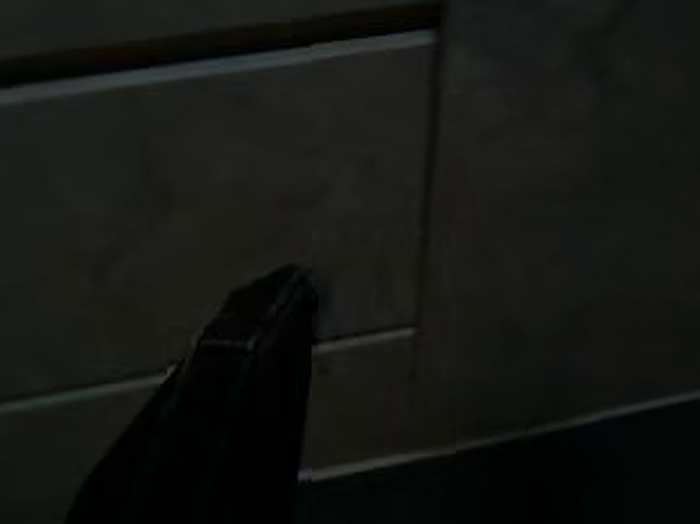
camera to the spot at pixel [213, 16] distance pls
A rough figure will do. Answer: The depth is 0.28 m.
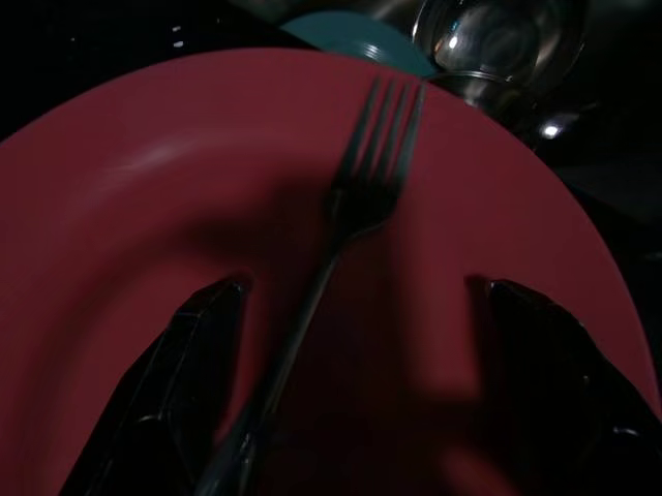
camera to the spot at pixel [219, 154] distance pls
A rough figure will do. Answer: The depth is 0.14 m.
